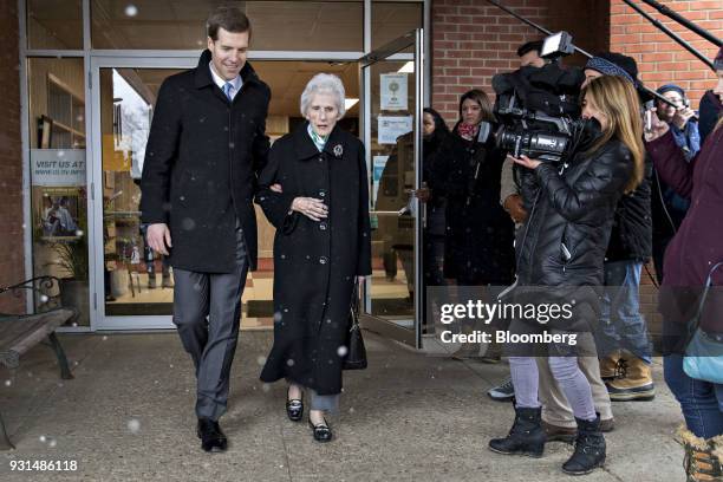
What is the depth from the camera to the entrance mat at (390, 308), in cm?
676.6
